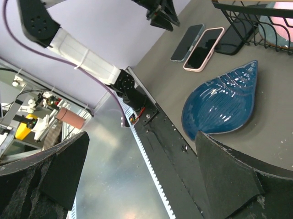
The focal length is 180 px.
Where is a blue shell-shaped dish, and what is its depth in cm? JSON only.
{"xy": [222, 103], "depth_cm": 39.9}
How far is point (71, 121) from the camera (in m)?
0.889
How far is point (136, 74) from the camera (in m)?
0.792
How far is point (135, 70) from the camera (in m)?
0.820
